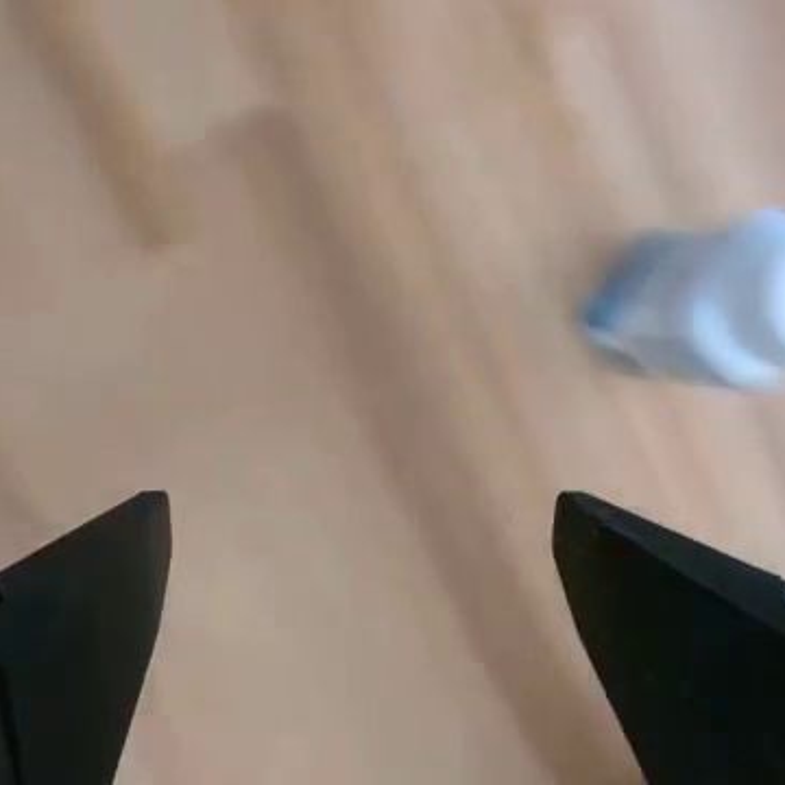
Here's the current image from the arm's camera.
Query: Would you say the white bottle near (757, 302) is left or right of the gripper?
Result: Right.
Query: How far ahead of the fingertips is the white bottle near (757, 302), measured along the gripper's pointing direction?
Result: 9.2cm.
